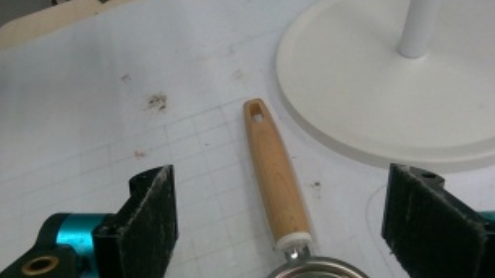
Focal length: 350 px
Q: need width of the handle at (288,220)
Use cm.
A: 2 centimetres.
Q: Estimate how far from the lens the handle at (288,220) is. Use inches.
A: 8 inches.
